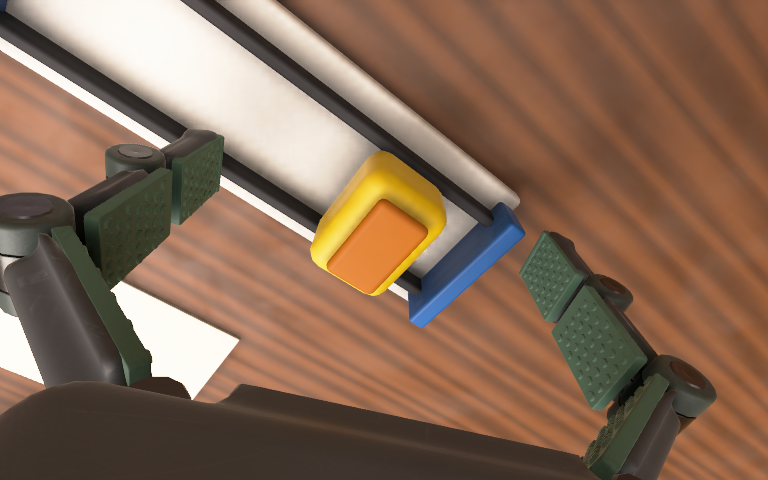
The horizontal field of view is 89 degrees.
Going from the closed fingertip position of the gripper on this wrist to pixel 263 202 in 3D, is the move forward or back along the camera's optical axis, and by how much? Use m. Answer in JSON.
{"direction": "forward", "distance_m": 0.029}

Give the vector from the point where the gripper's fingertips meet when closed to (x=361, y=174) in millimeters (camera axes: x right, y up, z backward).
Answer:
(-9, 13, 11)

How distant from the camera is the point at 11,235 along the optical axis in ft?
0.263

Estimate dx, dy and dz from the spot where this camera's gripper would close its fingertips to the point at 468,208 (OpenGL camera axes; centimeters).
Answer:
(3.9, 0.2, -1.5)

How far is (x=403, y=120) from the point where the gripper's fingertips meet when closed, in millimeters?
42

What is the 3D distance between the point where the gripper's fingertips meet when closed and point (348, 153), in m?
0.036

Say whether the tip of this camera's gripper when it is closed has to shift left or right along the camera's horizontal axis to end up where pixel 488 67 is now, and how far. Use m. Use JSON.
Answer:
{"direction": "right", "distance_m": 0.046}

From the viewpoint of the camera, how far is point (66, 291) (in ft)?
0.238

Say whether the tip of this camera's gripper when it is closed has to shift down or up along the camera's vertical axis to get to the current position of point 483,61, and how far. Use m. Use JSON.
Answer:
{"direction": "up", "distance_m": 0.065}

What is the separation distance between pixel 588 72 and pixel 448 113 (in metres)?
0.063

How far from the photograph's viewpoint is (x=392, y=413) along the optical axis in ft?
0.983

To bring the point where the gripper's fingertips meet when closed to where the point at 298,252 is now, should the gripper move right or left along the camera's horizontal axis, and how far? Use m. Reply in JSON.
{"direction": "left", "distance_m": 0.049}

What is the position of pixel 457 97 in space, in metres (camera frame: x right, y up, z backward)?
(0.034, 0.065, -0.180)

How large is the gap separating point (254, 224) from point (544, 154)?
156mm

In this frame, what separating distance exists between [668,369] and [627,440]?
37 mm

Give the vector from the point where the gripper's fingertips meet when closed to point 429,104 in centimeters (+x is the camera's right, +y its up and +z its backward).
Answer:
(2.1, 5.0, -1.2)

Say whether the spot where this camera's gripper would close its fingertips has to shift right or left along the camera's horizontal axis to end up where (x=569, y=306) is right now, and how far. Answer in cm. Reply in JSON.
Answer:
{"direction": "right", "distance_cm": 6.7}

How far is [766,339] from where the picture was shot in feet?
0.831

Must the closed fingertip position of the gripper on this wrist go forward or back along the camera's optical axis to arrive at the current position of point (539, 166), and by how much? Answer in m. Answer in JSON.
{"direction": "forward", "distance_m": 0.027}

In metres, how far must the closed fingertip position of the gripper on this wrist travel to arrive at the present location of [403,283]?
0.054
